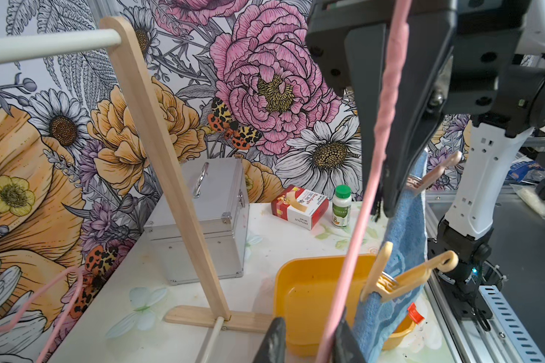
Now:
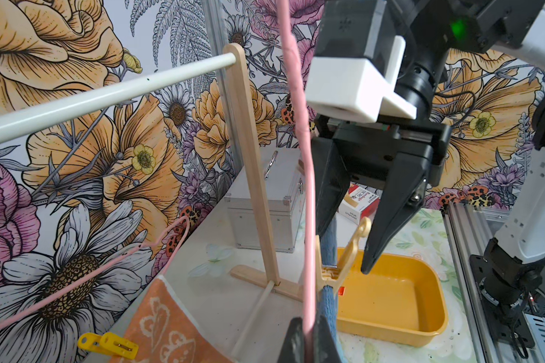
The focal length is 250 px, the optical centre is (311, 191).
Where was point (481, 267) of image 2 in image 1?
[433, 250]
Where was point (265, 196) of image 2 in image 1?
[195, 218]
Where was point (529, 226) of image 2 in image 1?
[477, 202]
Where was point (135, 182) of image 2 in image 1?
[2, 229]
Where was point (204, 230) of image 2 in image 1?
[125, 273]
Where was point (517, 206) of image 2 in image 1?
[463, 185]
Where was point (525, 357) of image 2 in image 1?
[487, 329]
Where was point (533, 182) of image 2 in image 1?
[476, 159]
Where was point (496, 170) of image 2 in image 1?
[429, 154]
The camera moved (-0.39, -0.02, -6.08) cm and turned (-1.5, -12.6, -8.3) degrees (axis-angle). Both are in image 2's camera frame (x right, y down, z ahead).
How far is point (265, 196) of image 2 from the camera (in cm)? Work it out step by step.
In image 1: (195, 218)
Lens distortion: small
Without the rotation = (195, 218) rotated by (1.5, 12.6, 8.3) degrees = (255, 198)
Shift in x = 255 - 265 = -10 px
Pixels from centre = 255 - 311 = -56 px
Depth = (focal length * move right - pixels from centre * move ahead) / shift = (250 * (-0.39) - (-56) * (-6.08)) / (-10) = (-97.5 - 340.48) / (-10) = -437.98 / (-10) = 43.8 cm
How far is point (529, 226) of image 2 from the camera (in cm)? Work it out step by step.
In image 1: (477, 202)
Lens distortion: small
Without the rotation = (477, 202) rotated by (1.5, 12.6, 8.3) degrees = (567, 230)
Shift in x = 567 - 529 = 38 px
Pixels from centre = 567 - 311 = 256 px
Depth = (focal length * move right - pixels from centre * move ahead) / shift = (250 * (-0.39) - 256 * (-6.08)) / 38 = (-97.5 - (-1556.48)) / 38 = 1458.98 / 38 = 38.4 cm
